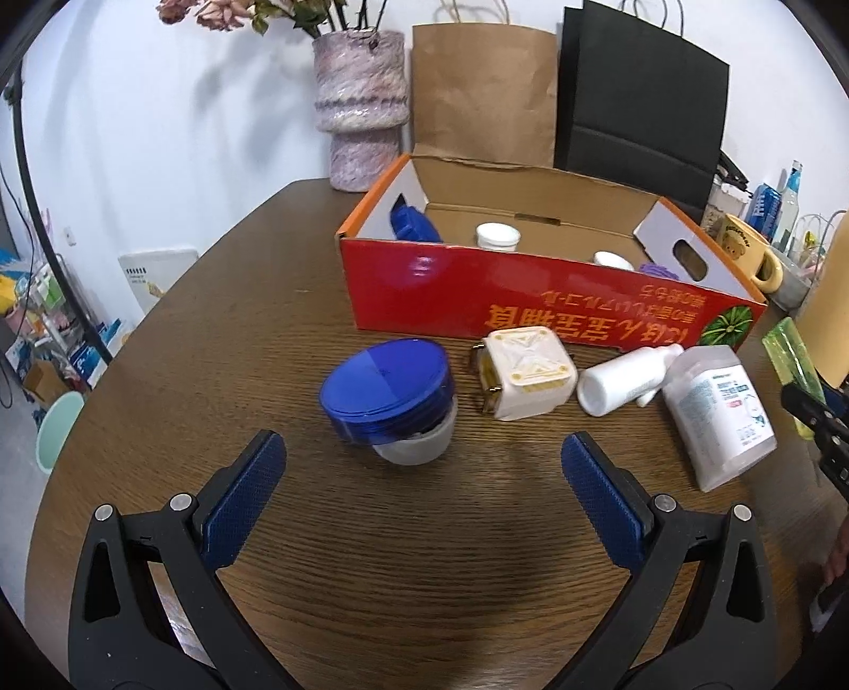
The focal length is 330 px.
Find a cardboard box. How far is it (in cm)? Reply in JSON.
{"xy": [455, 288], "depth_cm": 18.2}
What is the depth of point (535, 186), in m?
0.33
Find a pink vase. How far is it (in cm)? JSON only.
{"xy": [361, 104], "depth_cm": 32.5}
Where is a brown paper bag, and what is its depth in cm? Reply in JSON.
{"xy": [484, 82], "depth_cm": 33.2}
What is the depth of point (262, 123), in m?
0.44
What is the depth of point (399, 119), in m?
0.36
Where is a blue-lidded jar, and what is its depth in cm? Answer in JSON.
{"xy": [390, 398], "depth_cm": 13.6}
